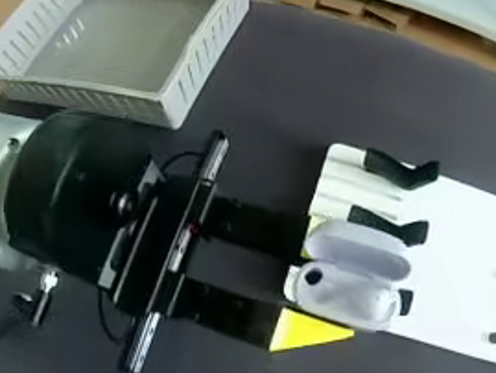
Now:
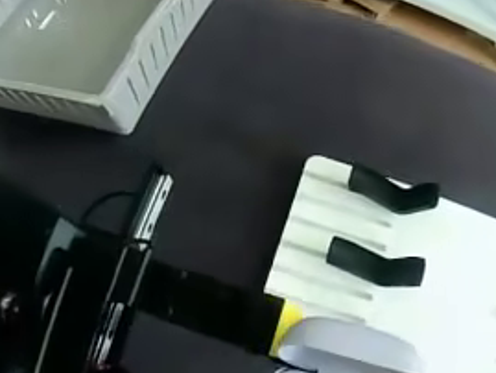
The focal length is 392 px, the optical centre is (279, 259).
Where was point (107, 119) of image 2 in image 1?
[161, 114]
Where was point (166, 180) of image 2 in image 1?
[224, 143]
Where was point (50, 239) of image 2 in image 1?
[144, 174]
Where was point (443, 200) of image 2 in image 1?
[444, 177]
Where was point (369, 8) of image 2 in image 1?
[388, 20]
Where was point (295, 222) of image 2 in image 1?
[321, 197]
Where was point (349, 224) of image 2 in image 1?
[365, 198]
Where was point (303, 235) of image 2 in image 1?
[327, 207]
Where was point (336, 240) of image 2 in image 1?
[354, 208]
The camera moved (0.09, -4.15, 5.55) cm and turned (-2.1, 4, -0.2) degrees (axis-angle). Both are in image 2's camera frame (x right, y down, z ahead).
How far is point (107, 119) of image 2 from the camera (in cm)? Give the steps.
In image 1: (161, 114)
Lens distortion: too large to triangulate
Depth by eye ≈ 29.0 cm
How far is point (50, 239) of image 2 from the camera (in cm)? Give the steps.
In image 1: (144, 174)
Lens distortion: too large to triangulate
Depth by eye ≈ 11.2 cm
